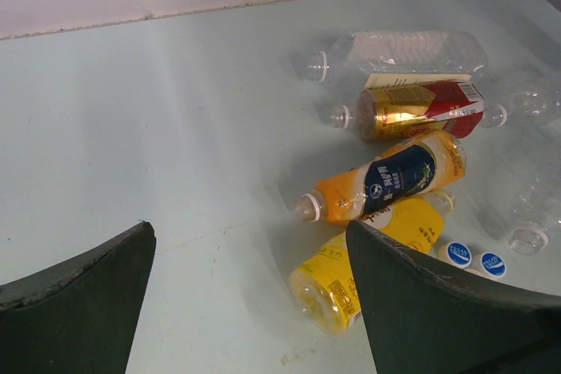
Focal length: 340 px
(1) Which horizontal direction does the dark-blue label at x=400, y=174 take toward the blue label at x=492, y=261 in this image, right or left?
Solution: Right.
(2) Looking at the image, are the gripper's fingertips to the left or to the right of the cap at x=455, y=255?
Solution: Left.
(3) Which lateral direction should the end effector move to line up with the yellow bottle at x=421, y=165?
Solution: Right.
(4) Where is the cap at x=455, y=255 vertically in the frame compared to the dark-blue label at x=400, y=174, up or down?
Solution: Down.
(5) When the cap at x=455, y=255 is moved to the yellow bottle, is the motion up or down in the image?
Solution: Up.
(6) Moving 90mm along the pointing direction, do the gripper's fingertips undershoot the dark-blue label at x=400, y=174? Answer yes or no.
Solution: Yes.
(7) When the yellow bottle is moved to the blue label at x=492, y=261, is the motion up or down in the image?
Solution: Down.
